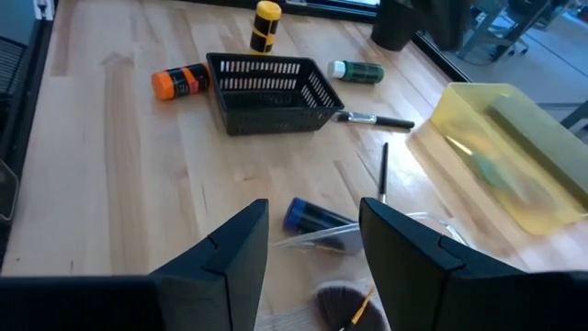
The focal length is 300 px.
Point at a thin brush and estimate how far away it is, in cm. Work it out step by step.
Position in the image: (350, 313)
Endpoints: (317, 306), (375, 306)
Size in pixels = 375 - 317 = 58 px
Physical size: about 5.2 cm
Distance = focal length * physical size / size in pixels = 300 * 5.2 / 58 = 26.9 cm
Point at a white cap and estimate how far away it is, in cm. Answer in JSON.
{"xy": [335, 69], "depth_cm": 49.7}
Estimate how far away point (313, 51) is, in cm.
56.5
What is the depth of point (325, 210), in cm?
29.7
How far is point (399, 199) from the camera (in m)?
0.376
